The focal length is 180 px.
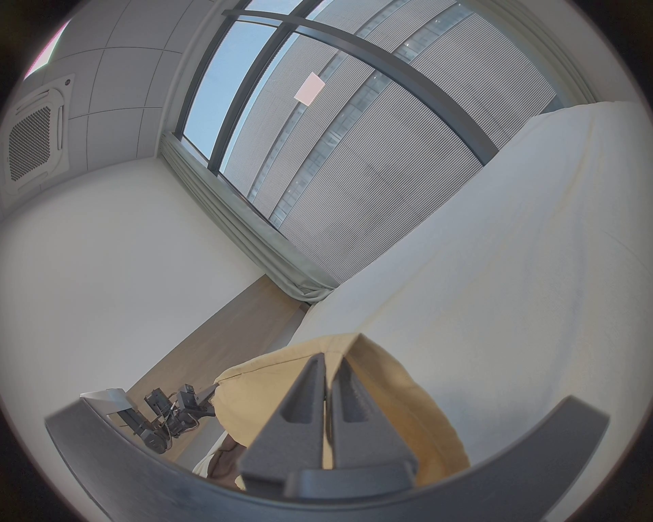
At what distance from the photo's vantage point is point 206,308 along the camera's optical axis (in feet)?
3.265

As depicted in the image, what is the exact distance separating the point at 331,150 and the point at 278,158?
41.2 cm

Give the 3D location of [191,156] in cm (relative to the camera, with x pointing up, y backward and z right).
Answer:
(97.1, -123.5, -123.7)

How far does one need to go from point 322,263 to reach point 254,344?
2.480 ft

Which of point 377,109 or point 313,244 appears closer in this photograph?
point 377,109

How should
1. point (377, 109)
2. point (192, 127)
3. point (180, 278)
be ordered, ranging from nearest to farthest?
point (377, 109) < point (180, 278) < point (192, 127)

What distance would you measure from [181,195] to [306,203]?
4.283 ft

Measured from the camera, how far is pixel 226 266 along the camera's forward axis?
1270 millimetres

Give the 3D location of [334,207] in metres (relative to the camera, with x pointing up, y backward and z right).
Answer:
(0.367, -1.163, 0.060)

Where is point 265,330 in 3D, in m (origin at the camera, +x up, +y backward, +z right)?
(-0.460, -1.106, -0.403)

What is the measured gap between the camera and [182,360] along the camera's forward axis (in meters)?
0.718

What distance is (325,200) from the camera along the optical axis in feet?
3.832

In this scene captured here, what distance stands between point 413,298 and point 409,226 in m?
0.739

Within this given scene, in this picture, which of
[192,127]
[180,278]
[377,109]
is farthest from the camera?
[192,127]

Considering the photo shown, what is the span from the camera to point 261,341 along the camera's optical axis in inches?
41.02

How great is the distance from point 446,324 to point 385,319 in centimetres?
20.2

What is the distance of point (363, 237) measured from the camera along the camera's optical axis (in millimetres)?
1175

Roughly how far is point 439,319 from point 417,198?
34.72 inches

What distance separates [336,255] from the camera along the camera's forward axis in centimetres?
130.7

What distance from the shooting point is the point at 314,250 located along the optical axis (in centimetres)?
135.5

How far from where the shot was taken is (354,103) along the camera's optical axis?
32.81 inches

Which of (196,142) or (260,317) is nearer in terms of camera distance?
(260,317)

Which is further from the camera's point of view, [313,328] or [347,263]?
[347,263]
